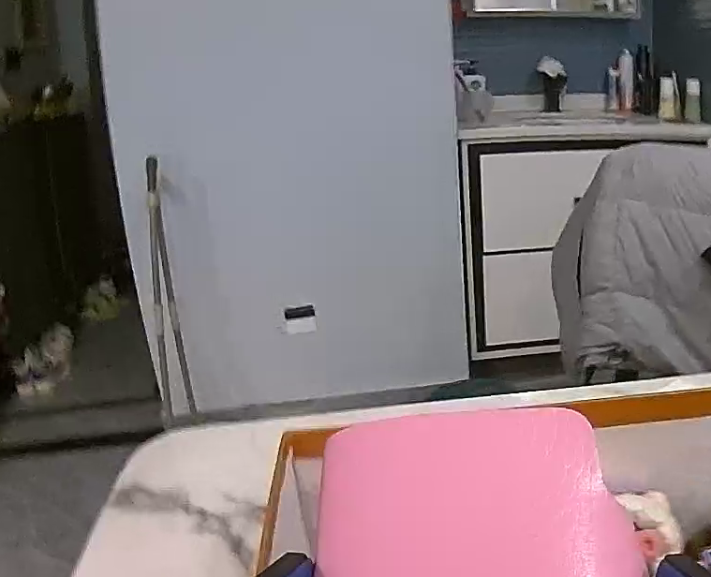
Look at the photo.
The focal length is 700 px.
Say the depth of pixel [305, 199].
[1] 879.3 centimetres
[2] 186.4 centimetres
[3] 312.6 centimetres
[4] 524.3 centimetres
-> 2
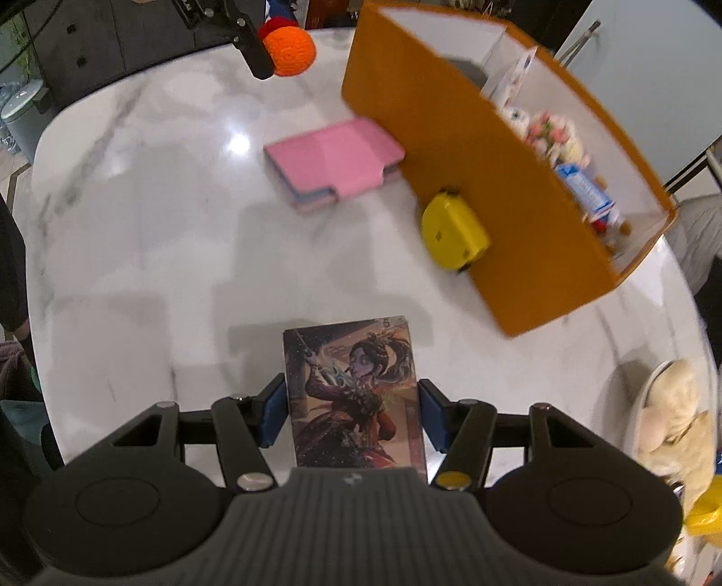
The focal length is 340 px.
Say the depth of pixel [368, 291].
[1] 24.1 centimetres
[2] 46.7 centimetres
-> 1
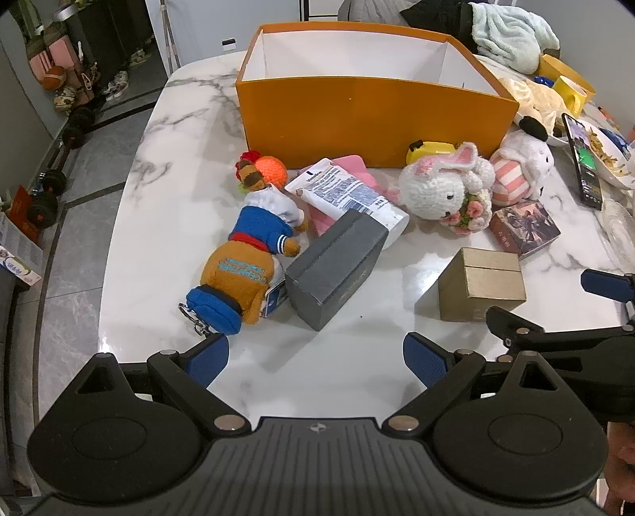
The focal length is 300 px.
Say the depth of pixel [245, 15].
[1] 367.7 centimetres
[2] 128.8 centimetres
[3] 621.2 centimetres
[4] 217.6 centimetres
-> 2
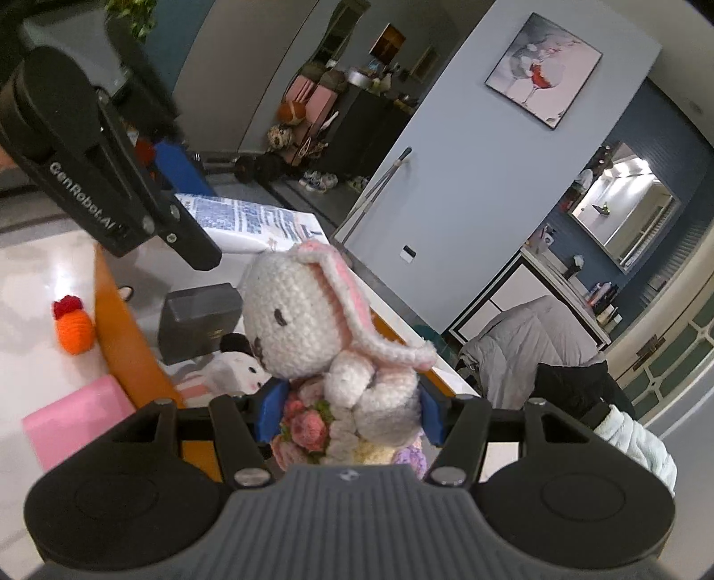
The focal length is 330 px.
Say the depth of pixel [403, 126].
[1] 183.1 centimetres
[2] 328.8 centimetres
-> 2
